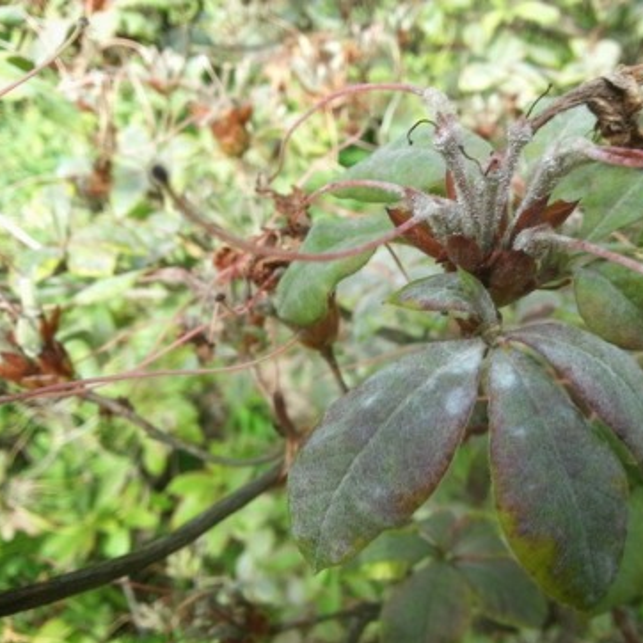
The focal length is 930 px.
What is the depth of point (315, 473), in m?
0.167
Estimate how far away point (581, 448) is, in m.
0.163
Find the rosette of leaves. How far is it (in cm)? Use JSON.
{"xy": [530, 443], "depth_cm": 16.0}
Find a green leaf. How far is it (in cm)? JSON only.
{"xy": [553, 482], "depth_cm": 15.8}
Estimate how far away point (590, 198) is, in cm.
18.8
